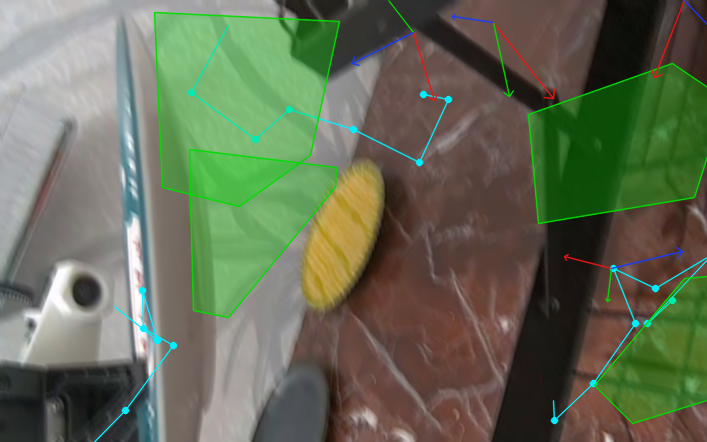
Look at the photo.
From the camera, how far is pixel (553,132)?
0.322 metres.
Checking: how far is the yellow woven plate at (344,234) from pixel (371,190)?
0.072 metres.
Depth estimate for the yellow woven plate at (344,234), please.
0.713 metres.
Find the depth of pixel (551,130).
0.322 metres.
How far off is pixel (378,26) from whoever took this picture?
0.198 metres.
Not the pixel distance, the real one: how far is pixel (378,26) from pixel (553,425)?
0.244 metres.
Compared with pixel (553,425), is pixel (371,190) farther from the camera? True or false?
True.
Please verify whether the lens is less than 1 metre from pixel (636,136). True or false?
True.
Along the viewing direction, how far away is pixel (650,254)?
0.348 metres.
